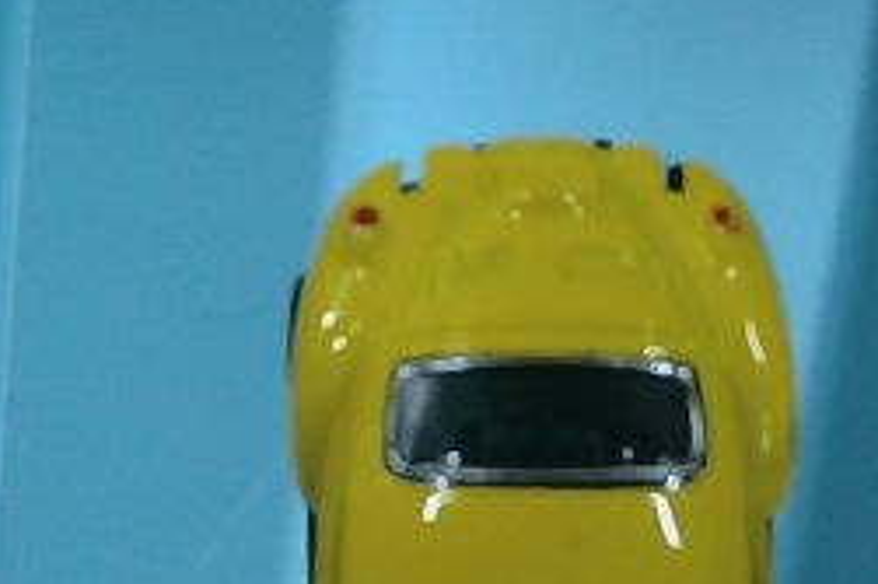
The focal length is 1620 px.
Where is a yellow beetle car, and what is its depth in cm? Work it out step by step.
Location: (540, 358)
Opposite edges: (313, 564), (767, 564)
Apparent size = 767 − 313 = 454 px
Physical size ≈ 4.2 cm
Distance from the camera = focal length × physical size ÷ apparent size = 1620 × 4.2 ÷ 454 = 15.0 cm
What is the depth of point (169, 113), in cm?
28.8
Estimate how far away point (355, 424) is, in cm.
14.6
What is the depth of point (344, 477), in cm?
14.5
